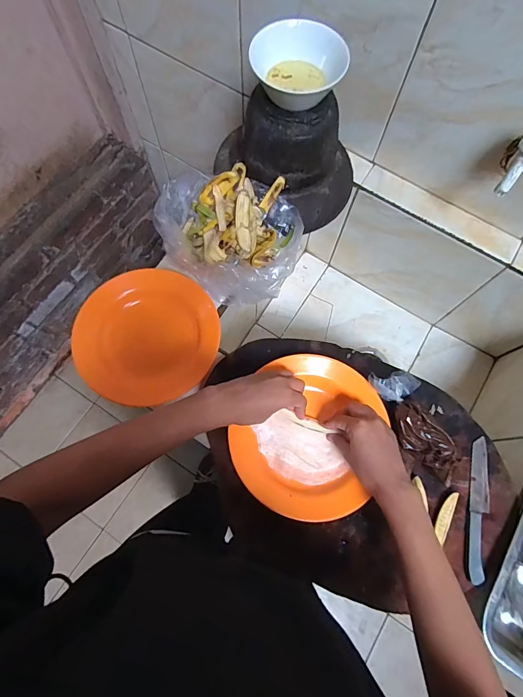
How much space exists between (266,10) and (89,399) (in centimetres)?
122.1

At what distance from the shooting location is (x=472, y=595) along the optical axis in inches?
18.08

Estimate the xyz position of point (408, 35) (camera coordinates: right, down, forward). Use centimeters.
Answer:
(19.9, -42.2, 49.6)

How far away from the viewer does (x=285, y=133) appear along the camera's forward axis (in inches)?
20.62

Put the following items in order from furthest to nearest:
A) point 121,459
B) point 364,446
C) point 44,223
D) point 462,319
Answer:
point 44,223
point 462,319
point 364,446
point 121,459

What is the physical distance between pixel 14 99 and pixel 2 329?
1.865 feet

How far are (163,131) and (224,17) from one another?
0.410m

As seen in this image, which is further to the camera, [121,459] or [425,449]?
[425,449]

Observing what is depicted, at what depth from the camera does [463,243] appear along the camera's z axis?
0.657 meters

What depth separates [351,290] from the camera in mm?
921

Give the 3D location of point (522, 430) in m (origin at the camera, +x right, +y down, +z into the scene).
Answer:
(0.438, 0.137, 0.617)

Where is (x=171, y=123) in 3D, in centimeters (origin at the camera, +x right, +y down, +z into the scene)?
(-22.6, -56.9, 93.8)

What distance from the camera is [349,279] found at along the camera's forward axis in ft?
3.065

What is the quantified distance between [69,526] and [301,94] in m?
1.270

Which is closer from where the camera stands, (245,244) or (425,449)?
(425,449)

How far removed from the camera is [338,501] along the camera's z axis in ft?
1.545

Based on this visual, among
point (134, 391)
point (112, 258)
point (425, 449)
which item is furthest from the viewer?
point (112, 258)

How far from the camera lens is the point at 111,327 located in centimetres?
56.5

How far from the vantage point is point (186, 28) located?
690 mm

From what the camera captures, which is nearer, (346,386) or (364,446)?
(364,446)

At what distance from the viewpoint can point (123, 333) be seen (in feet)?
1.868

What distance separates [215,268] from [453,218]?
44.9 cm

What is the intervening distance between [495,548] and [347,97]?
0.703m
